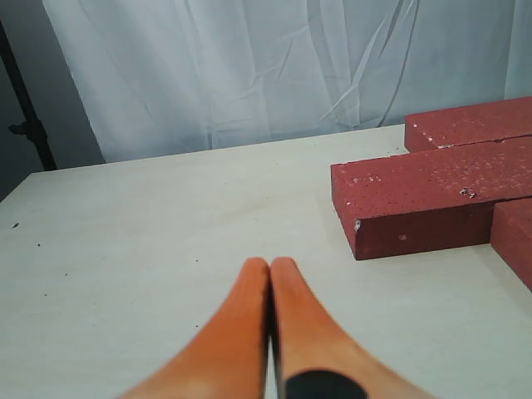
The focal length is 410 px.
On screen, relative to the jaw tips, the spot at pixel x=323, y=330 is lower.
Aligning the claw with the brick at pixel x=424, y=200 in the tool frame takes 153 mm right and 86 mm down.
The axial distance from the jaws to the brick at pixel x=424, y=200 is 266 mm.
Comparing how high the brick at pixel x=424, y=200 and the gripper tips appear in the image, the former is higher.
